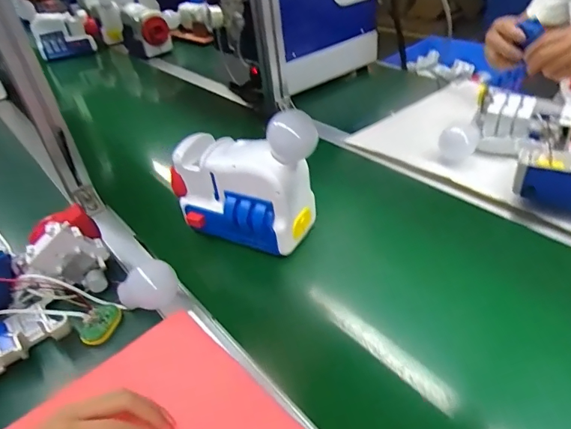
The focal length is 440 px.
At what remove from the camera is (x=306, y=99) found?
102.9cm

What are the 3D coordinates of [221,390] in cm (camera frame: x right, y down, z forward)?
(-6.6, 18.2, 45.6)

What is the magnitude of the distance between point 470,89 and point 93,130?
135.2cm

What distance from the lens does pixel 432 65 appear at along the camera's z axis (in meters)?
1.57

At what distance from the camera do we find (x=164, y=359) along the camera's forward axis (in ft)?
1.58

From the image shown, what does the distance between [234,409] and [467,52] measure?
4.938 feet

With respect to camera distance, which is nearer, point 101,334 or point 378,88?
point 101,334

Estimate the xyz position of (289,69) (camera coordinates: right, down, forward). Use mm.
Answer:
(9, -319, 970)

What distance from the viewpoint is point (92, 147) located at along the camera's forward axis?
5.720 ft

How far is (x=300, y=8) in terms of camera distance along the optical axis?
93.8 cm

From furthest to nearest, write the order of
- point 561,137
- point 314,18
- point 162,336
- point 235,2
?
point 314,18 → point 235,2 → point 561,137 → point 162,336

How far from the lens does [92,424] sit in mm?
368

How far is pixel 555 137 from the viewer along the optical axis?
27.04 inches

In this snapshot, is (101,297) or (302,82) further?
(302,82)

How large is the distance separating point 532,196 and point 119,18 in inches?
48.30

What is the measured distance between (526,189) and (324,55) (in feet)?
1.88

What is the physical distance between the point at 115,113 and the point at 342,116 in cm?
98.3

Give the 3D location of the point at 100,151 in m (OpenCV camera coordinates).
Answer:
(-0.755, -0.259, 1.801)

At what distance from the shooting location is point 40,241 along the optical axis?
0.54m

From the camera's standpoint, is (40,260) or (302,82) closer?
(40,260)

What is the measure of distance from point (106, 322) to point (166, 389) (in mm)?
129

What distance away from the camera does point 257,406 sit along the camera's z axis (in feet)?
1.43

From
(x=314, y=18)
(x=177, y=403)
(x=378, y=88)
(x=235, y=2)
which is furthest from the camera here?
(x=378, y=88)
